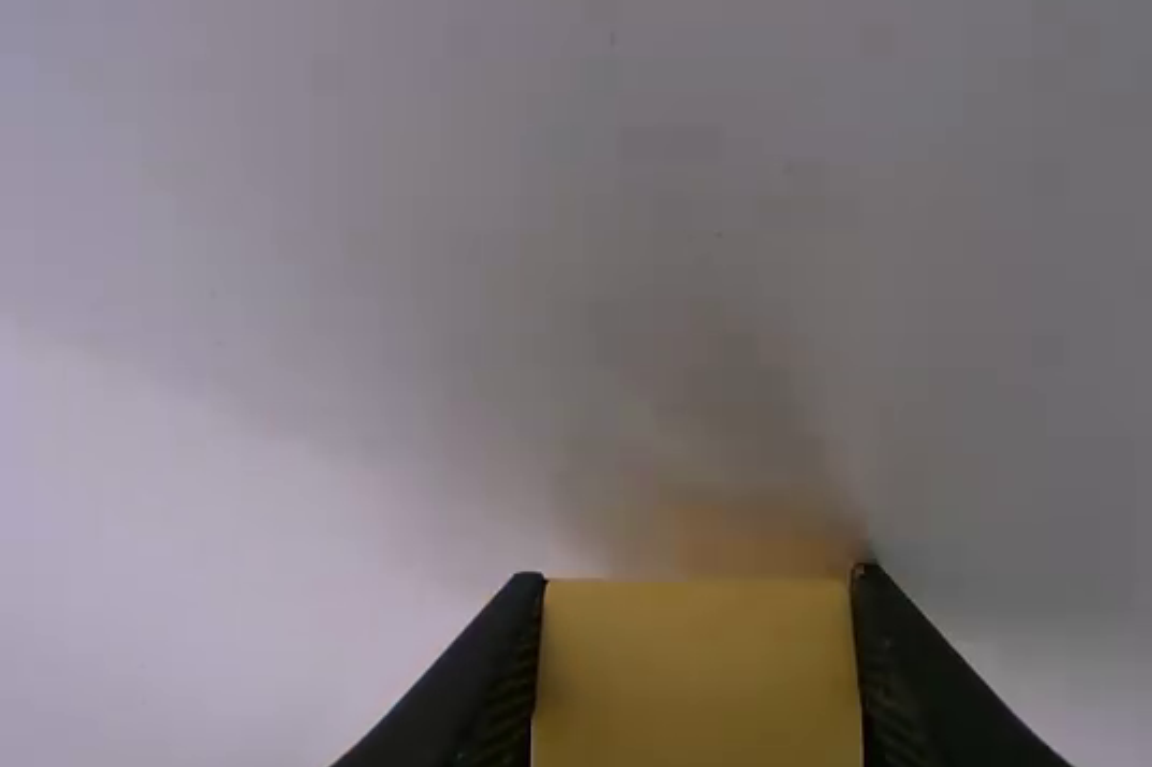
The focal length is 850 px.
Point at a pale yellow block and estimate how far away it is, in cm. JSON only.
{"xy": [695, 697], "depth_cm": 8.1}
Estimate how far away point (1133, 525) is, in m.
0.080
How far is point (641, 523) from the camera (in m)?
0.101
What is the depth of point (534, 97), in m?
0.068
